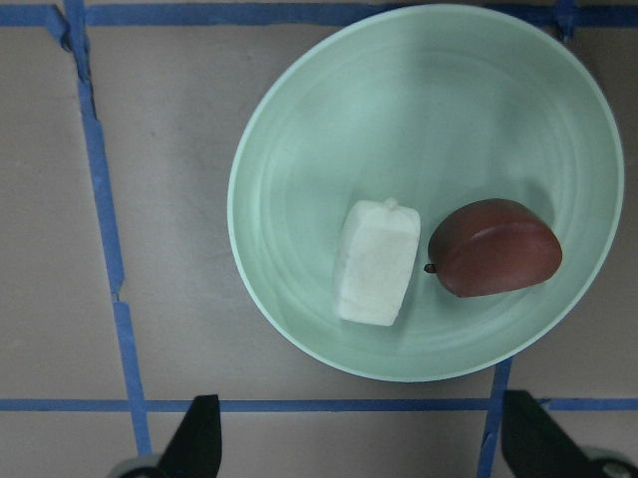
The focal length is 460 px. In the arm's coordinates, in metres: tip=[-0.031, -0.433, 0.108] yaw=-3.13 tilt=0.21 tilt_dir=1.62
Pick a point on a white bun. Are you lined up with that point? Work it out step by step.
White bun: pixel (378, 261)
Spot straight below the gripper: (345, 308)
Error right in the image ≈ 0.016 m
Error up in the image ≈ 0.024 m
Image right, in the arm's axes = (cos(yaw), sin(yaw)) = (cos(-3.13), sin(-3.13)) = (-1.000, -0.012)
Image up, in the arm's axes = (-sin(yaw), cos(yaw)) = (0.012, -1.000)
Move = error right · image right + error up · image up = 0.016 · (-1.000, -0.012) + 0.024 · (0.012, -1.000) = (-0.016, -0.024) m
Target = tip + move = (-0.031, -0.433) + (-0.016, -0.024) = (-0.047, -0.457) m
Distance to move = √((-0.016)² + (-0.024)²) = 0.029 m
Lined up (within 0.02 m)? 0.029 ≥ 0.02, so no
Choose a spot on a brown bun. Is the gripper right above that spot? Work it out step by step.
Brown bun: pixel (495, 248)
Spot straight below the gripper: (345, 308)
Error right in the image ≈ 0.074 m
Error up in the image ≈ 0.027 m
Image right, in the arm's axes = (cos(yaw), sin(yaw)) = (cos(-3.13), sin(-3.13)) = (-1.000, -0.012)
Image up, in the arm's axes = (-sin(yaw), cos(yaw)) = (0.012, -1.000)
Move = error right · image right + error up · image up = 0.074 · (-1.000, -0.012) + 0.027 · (0.012, -1.000) = (-0.074, -0.028) m
Target = tip + move = (-0.031, -0.433) + (-0.074, -0.028) = (-0.105, -0.461) m
Distance to move = √((-0.074)² + (-0.028)²) = 0.079 m
Lined up (within 0.02 m)? 0.079 ≥ 0.02, so no
